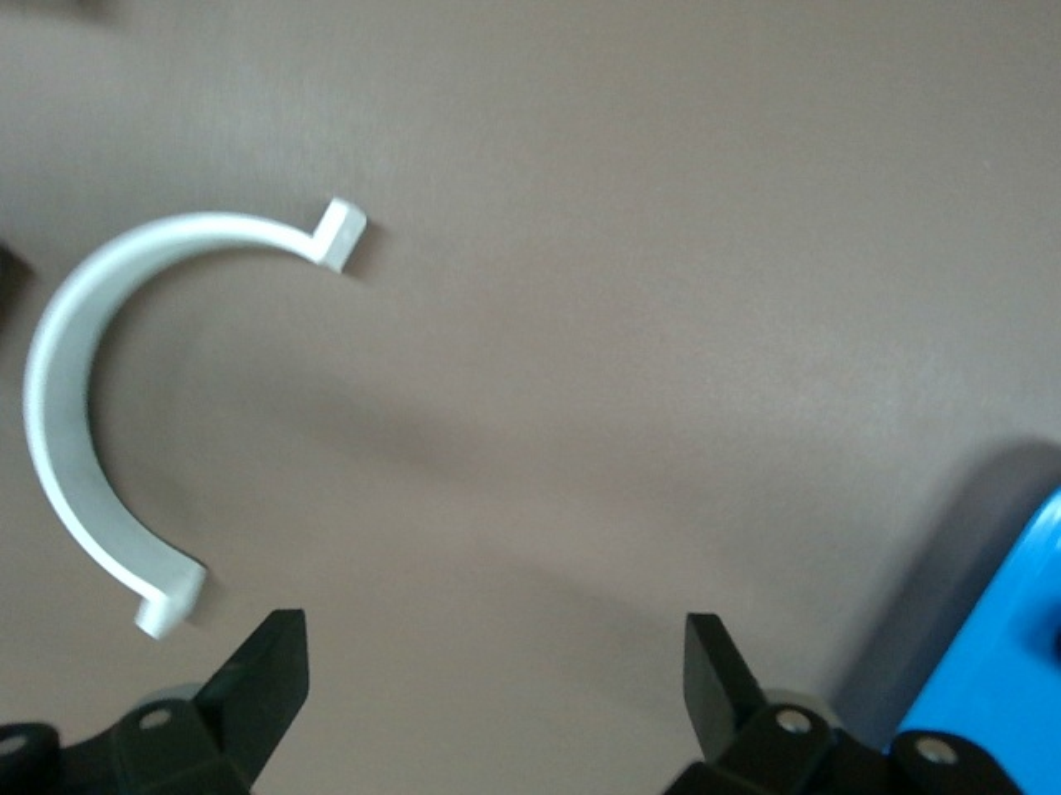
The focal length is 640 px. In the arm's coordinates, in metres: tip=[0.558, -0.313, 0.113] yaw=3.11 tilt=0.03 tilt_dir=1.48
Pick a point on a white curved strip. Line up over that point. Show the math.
White curved strip: at (75, 414)
Where the gripper would land: (513, 514)
Error right in the image ≈ -0.186 m
Error up in the image ≈ 0.049 m
Image right, in the arm's axes = (cos(yaw), sin(yaw)) = (cos(3.11), sin(3.11)) = (-1.000, 0.032)
Image up, in the arm's axes = (-sin(yaw), cos(yaw)) = (-0.032, -1.000)
Move = error right · image right + error up · image up = -0.186 · (-1.000, 0.032) + 0.049 · (-0.032, -1.000) = (0.184, -0.055) m
New position = tip + move = (0.558, -0.313) + (0.184, -0.055) = (0.742, -0.368) m
Distance to move = √(0.184² + (-0.055)²) = 0.192 m
Lined up to begin with (within 0.02 m)? 0.192 ≥ 0.02, so no
